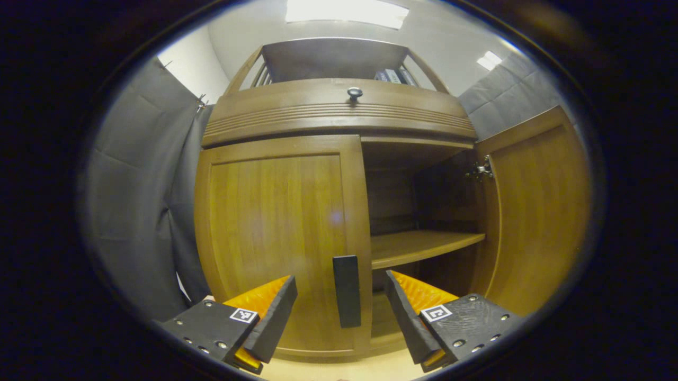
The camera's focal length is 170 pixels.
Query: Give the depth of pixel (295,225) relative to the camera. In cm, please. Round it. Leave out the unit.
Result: 23
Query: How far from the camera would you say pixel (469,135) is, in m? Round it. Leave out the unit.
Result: 0.28
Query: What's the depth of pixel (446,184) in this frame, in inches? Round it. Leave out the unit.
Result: 16
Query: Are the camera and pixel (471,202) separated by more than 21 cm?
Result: yes
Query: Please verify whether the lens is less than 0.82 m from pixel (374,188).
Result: yes
